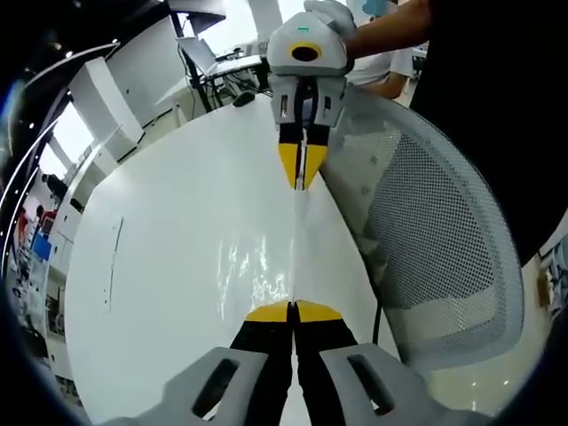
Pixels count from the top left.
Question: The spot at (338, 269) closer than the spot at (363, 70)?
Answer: yes

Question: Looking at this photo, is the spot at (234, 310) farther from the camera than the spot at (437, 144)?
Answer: yes

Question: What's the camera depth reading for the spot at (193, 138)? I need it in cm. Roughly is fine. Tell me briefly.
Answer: Looks like 57 cm.

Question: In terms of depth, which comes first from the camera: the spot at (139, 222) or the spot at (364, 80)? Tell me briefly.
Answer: The spot at (139, 222), it seems.

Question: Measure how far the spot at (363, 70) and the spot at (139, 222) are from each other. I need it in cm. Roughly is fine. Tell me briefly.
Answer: Looks like 106 cm.

